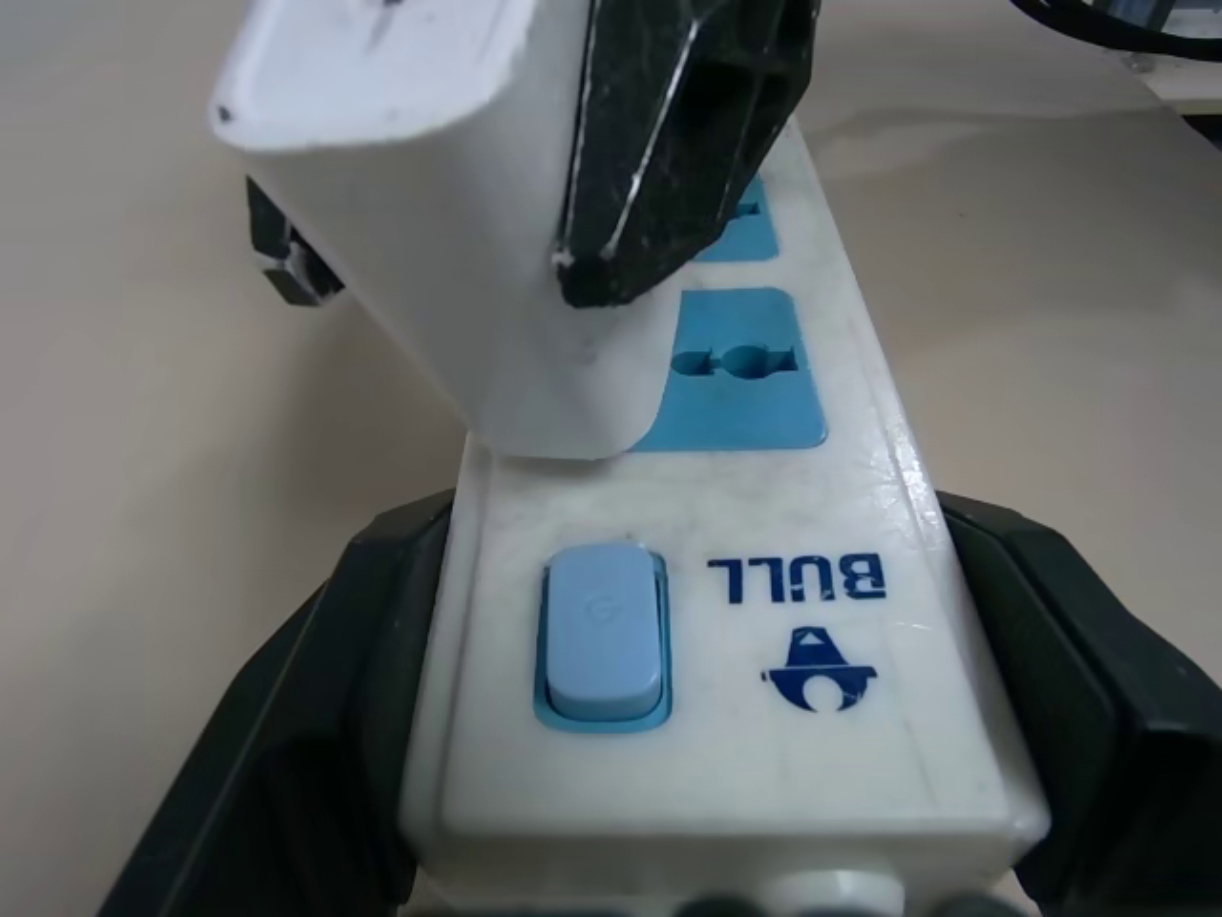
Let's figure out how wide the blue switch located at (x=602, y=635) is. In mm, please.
11
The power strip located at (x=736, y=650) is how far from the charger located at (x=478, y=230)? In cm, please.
4.5
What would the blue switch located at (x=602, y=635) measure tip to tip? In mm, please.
17
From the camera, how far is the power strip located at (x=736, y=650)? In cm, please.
7.2
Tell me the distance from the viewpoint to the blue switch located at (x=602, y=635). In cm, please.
7.0
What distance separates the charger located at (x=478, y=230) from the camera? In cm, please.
5.3
